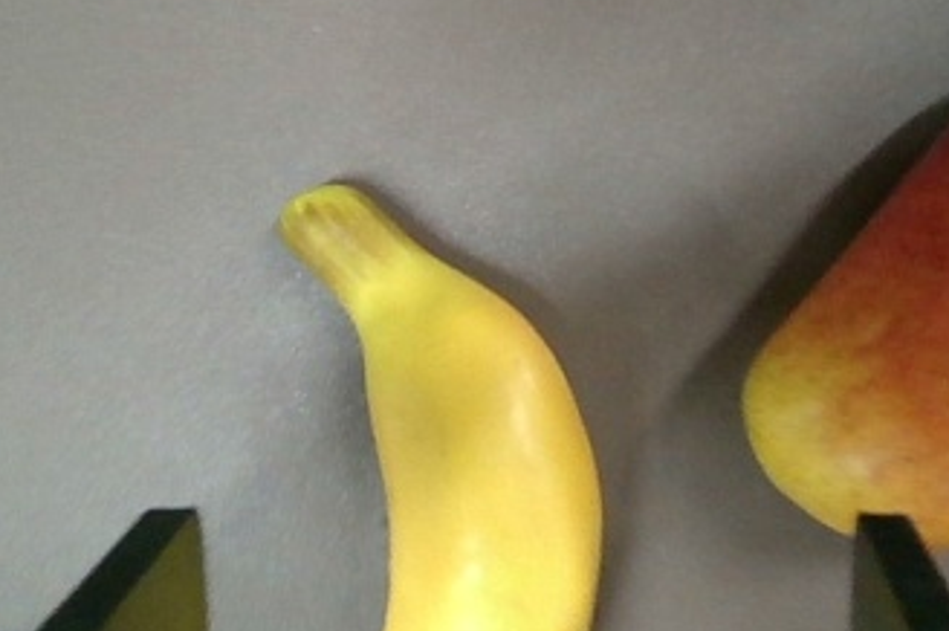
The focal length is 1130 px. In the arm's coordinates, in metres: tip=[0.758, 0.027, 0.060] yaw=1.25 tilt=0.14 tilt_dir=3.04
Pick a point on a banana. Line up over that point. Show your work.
Banana: pixel (470, 519)
Going straight down, the gripper lands at: (546, 514)
Error right in the image ≈ -0.014 m
Error up in the image ≈ 0.000 m
Image right, in the arm's axes = (cos(yaw), sin(yaw)) = (cos(1.25), sin(1.25)) = (0.315, 0.949)
Image up, in the arm's axes = (-sin(yaw), cos(yaw)) = (-0.949, 0.315)
Move = error right × image right + error up × image up = -0.014 × (0.315, 0.949) + 0.000 × (-0.949, 0.315) = (-0.004, -0.013) m
Goal = tip + move = (0.758, 0.027) + (-0.004, -0.013) = (0.754, 0.014) m
Length of the move = √((-0.004)² + (-0.013)²) = 0.014 m
Already lined up (within 0.02 m)? 0.014 < 0.02, so yes
